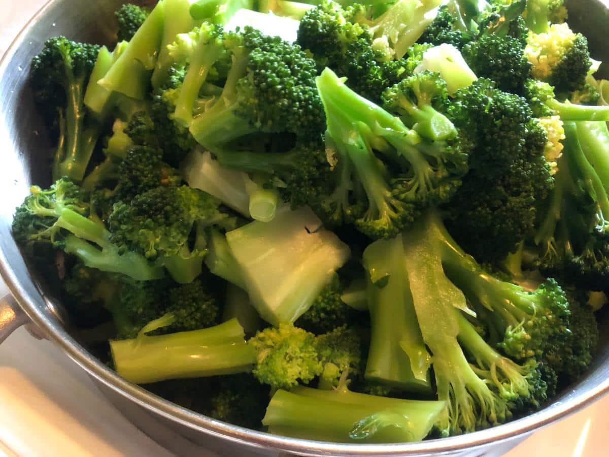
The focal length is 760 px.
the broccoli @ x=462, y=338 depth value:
30.1 centimeters
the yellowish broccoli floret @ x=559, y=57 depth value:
33.8 centimeters
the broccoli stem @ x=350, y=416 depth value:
28.9 centimeters
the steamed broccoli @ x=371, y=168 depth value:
29.7 centimeters
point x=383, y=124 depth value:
29.1 centimeters
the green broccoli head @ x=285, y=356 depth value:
29.3 centimeters
